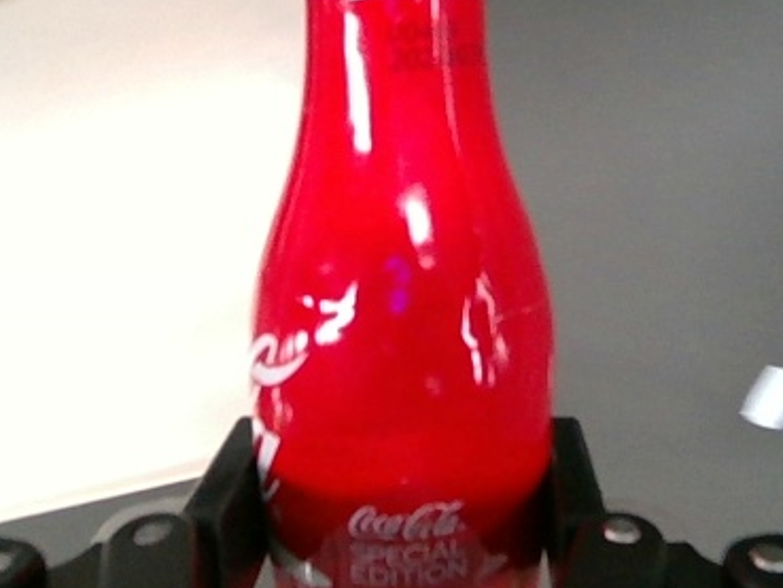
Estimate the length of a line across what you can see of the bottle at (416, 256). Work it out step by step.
Physical size ≈ 4.4 cm
Endpoints: (264, 256), (537, 256)
Apparent size = 537 - 264 = 273 px
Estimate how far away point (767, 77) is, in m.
0.350
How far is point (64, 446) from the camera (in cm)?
41.5
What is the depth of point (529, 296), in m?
0.129
